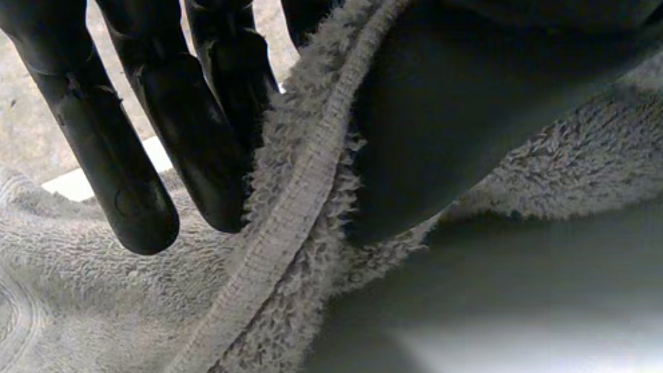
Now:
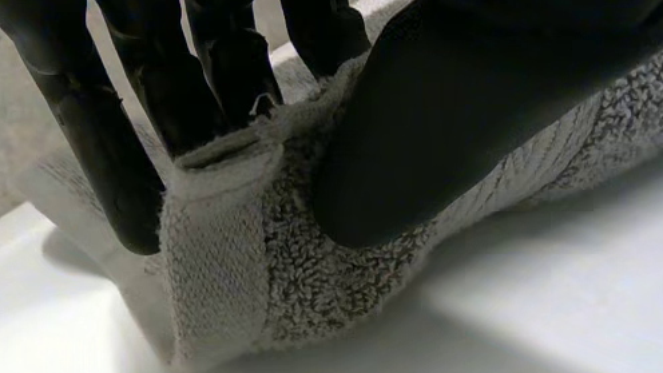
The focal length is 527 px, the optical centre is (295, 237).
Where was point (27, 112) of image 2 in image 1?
out of view
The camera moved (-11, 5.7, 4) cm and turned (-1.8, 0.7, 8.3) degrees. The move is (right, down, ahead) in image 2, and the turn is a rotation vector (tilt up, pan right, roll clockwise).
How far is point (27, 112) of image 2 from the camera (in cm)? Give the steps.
Match in image 1: out of view, so can't triangulate
Depth ≈ 56.2 cm
